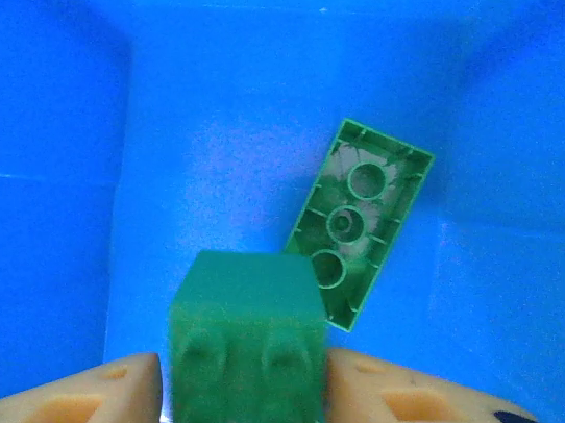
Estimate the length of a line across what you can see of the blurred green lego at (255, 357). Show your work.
Physical span: about 3.0 cm
Opposite edges: (169, 359), (325, 357)
Span in the image = sqrt((325 - 169)^2 + (359 - 357)^2) = 156 px
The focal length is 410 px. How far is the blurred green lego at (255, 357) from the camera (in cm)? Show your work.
Distance = focal length * physical span / span in the image = 410 * 3.0 / 156 = 7.9 cm
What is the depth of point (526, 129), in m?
0.105
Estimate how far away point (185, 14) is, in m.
0.160
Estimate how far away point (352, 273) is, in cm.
14.2
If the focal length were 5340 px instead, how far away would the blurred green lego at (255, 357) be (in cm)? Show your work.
Distance = focal length * physical span / span in the image = 5340 * 3.0 / 156 = 102.7 cm
